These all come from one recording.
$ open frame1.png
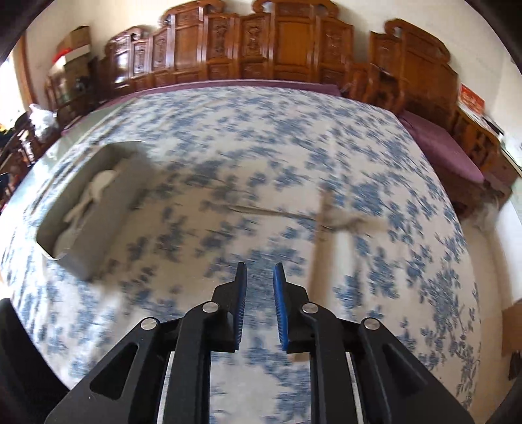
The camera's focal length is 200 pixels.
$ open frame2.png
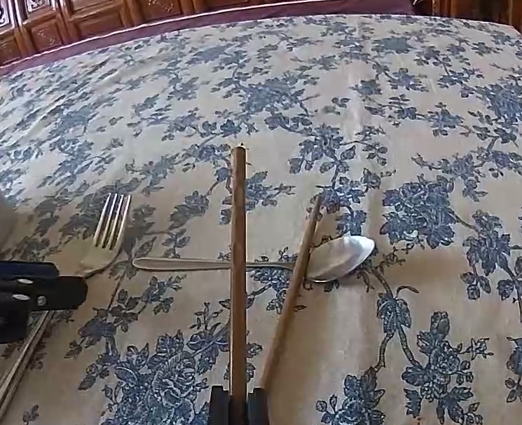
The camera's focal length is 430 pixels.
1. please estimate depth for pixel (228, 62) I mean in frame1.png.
Pixel (228, 62) sits about 38.4 in away.
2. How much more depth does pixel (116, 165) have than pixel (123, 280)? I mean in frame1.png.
Looks like 4.2 in.
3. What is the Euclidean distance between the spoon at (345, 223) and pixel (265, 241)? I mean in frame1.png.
3.7 in or so.
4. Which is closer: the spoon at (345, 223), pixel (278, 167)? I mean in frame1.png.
The spoon at (345, 223) sits closer.
